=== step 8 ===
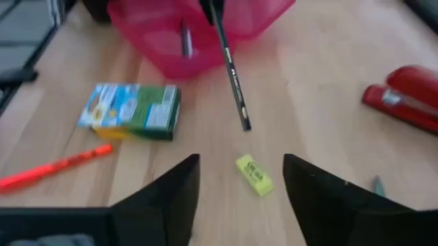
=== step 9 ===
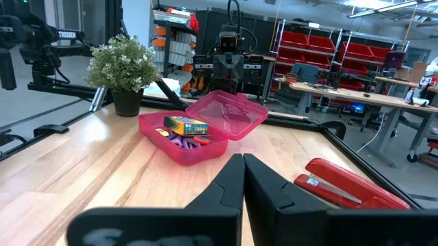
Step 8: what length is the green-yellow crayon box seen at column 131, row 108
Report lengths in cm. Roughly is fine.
My estimate is 12 cm.
